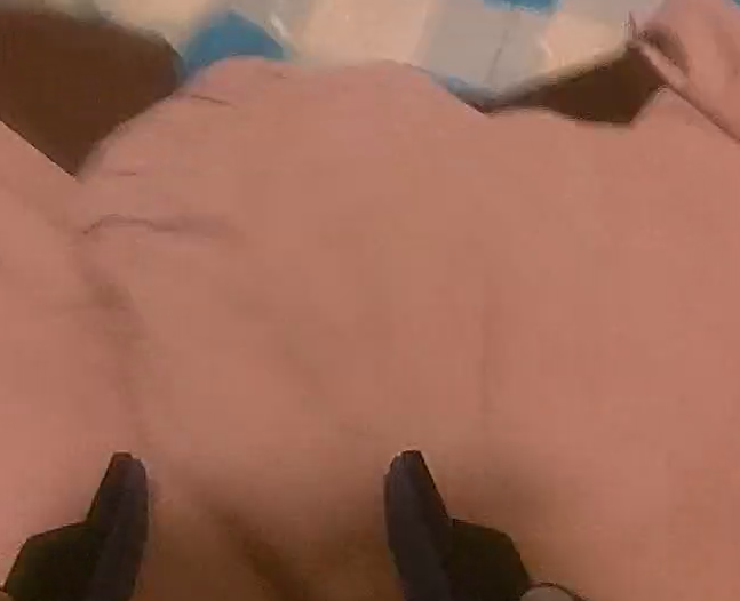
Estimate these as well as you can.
Compared with pixel column 700, row 173, is pixel column 240, row 470 closer to the camera?
Yes.

From the camera, how far is pixel column 587, row 539? In mm, please. Roughly is fine. Say it as you would aloud.
One hundred thirty-three millimetres.

In this image, is pixel column 633, row 273 over 200 millimetres away from the camera?
No.

Depth to pixel column 345, row 32, please. In mm, please. Roughly is fine. Say it as you would aloud.
Three hundred eight millimetres.

